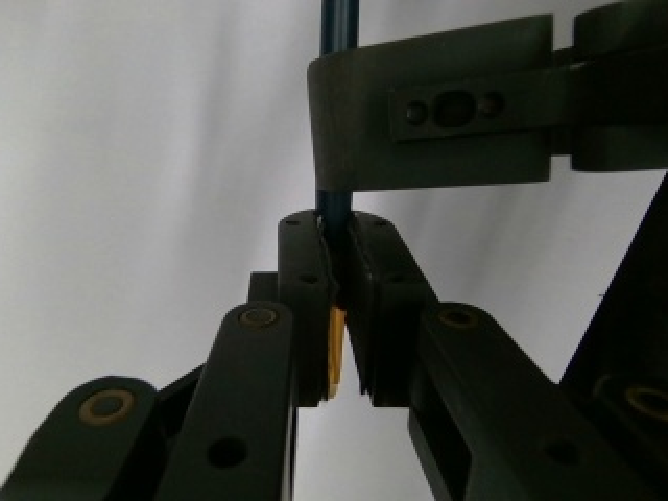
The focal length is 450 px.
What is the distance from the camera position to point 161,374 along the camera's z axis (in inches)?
7.45

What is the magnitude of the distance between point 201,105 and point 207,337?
0.306 ft

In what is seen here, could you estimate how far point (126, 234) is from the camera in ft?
0.563

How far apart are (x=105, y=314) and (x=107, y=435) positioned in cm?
14.6

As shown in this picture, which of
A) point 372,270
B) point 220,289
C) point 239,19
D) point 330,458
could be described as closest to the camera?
point 372,270

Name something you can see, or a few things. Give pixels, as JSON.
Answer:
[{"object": "dark shaft", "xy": [339, 26]}]

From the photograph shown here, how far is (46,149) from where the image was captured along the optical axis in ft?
0.523

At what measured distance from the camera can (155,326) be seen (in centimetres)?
18.3

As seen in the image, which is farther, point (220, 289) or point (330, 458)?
point (330, 458)

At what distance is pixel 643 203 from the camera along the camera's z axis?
0.638 feet

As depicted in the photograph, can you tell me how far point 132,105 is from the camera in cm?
15.9

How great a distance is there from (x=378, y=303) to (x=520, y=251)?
0.443 ft

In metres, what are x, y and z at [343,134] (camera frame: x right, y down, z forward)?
(0.001, -0.017, 0.067)

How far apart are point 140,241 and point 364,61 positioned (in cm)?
13.8

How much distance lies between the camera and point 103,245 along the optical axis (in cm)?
17.2

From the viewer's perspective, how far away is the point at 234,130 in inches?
6.55

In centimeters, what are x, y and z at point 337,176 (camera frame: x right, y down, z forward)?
(0.0, -1.1, 7.0)

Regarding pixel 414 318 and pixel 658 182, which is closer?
pixel 414 318
